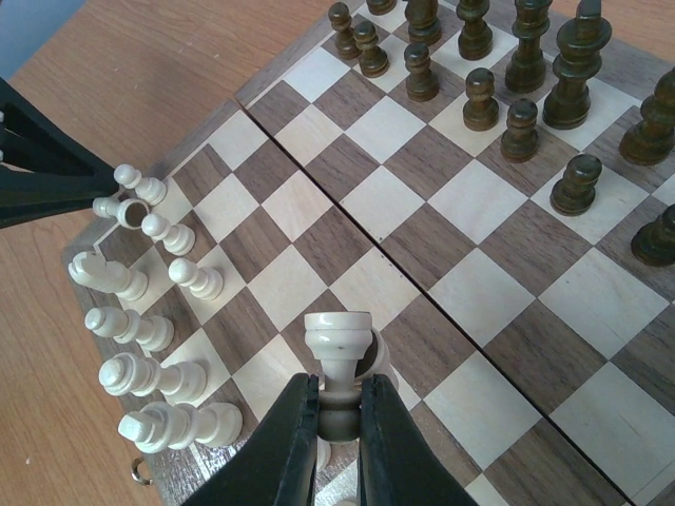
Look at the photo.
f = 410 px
- I'm about to grab the dark square near (533, 247). How wide is it? (in cm)
- About 3.0 cm.
- I'm wondering how far the dark square near (533, 247) is from the pale pawn near (179, 237). (in cm)
- About 16.6 cm.
- Which has the larger distance to the camera, the pale pawn near (179, 237) or the dark square near (533, 247)?
- The pale pawn.
